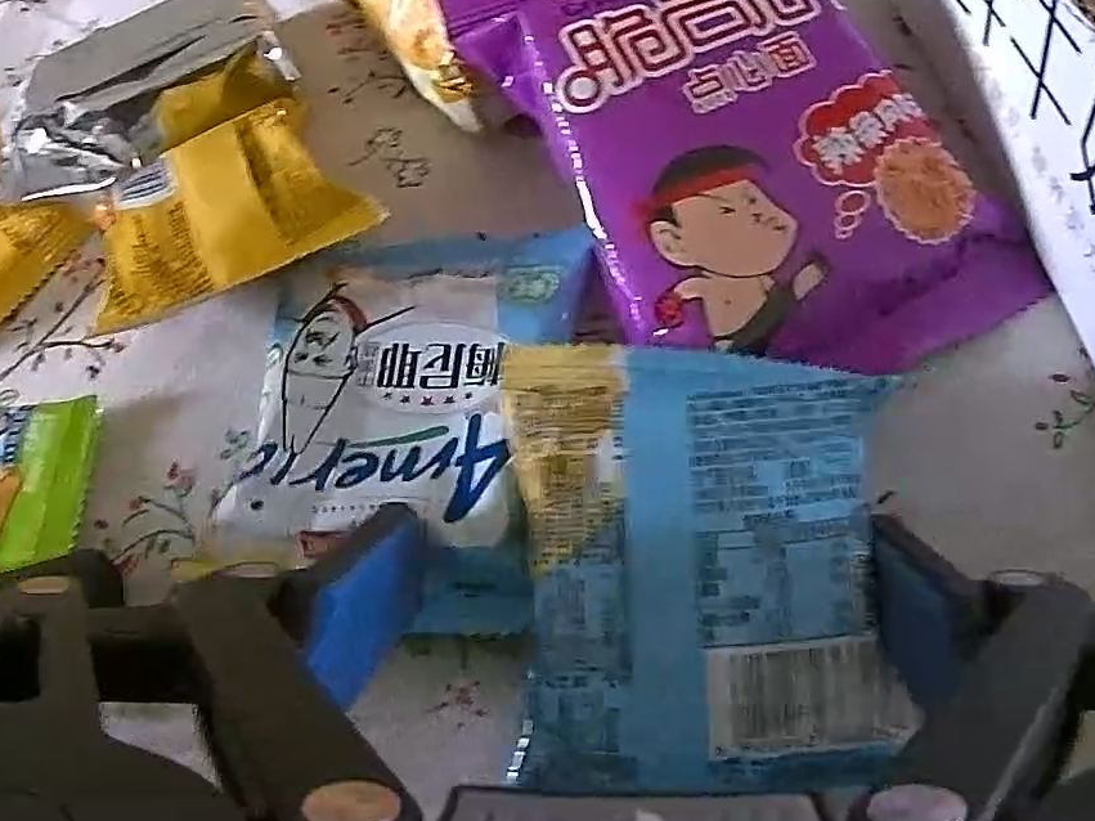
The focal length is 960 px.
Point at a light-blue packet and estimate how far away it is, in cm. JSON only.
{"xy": [704, 560], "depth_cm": 12.8}
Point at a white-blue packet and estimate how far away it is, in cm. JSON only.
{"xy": [394, 405], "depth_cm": 17.6}
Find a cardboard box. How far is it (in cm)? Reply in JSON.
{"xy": [1091, 147], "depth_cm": 15.1}
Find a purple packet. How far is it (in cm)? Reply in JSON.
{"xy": [744, 162], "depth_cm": 18.0}
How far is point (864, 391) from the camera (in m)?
0.136
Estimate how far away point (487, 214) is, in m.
0.218
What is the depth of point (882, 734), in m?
0.115
